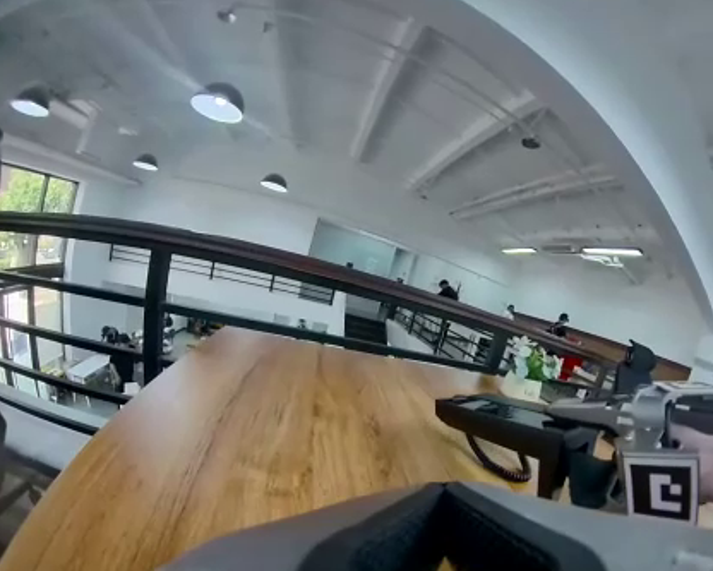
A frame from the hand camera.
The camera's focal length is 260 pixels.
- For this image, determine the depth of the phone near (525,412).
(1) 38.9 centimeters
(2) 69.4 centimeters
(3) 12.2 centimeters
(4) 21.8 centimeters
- 4
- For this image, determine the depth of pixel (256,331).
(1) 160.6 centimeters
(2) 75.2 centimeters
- 2
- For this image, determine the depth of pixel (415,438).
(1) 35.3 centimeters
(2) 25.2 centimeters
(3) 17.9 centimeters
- 1
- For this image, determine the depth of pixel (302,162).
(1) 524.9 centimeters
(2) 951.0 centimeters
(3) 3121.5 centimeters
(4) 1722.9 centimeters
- 1
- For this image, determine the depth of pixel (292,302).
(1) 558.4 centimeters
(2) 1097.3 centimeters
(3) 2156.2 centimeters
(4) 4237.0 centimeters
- 1
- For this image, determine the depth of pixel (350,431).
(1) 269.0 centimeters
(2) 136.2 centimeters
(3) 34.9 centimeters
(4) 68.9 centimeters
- 3
